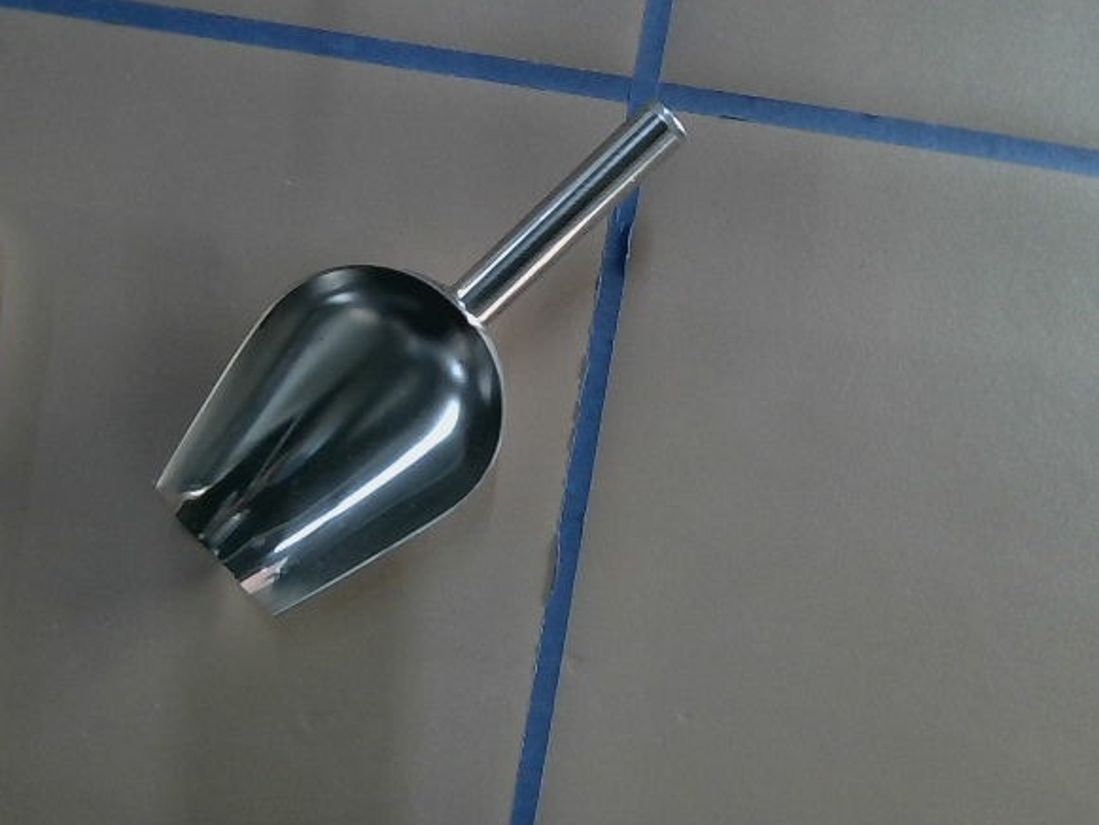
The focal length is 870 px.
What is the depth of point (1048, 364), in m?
0.35
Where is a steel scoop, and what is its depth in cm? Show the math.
Pixel: (350, 422)
Edge pixels: (213, 552), (666, 112)
Apparent size = sqrt((666 - 213)**2 + (552 - 112)**2) = 632 px
True size ~ 23.4 cm
Distance = focal length * true size / apparent size = 870 * 23.4 / 632 = 32.2 cm
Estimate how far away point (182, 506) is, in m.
0.34
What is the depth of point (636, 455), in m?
0.35
